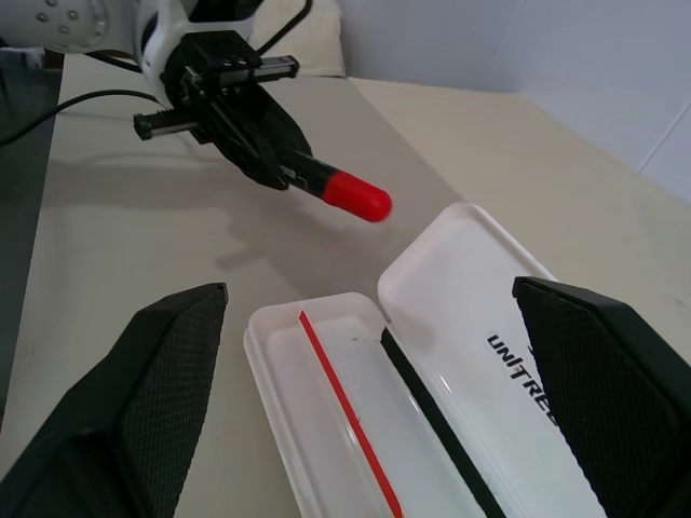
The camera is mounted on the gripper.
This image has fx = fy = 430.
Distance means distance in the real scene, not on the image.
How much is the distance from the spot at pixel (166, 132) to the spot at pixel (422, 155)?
14.1 inches
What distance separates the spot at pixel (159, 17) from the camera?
9.2 inches
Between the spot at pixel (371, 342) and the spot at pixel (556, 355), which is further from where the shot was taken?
the spot at pixel (371, 342)
